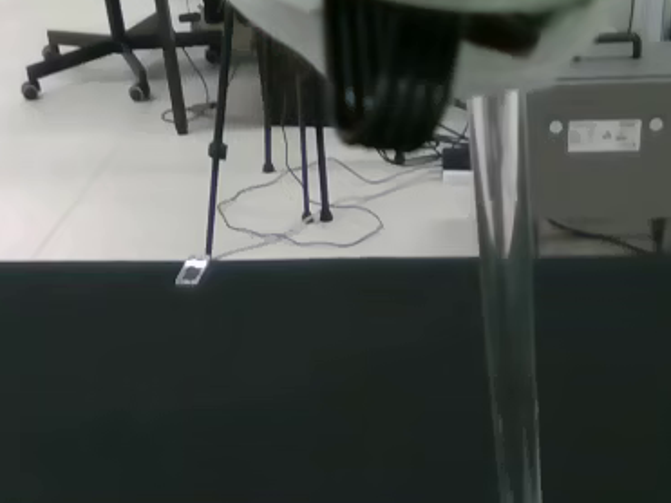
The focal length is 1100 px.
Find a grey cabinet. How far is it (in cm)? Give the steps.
Position in the image: (633, 140)
Opposite edges: (626, 55), (626, 218)
Size in the image = 218 - 55 = 163 px
True size ~ 31.9 cm
Depth = focal length * true size / size in the image = 1100 * 31.9 / 163 = 215.3 cm
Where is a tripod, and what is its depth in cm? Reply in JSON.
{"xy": [268, 152], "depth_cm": 291.0}
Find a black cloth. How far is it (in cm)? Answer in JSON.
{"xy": [93, 417], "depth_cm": 70.9}
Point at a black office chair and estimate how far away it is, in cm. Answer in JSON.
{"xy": [114, 13], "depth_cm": 335.2}
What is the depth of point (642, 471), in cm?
61.8
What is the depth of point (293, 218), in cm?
260.6
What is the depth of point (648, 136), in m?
2.144
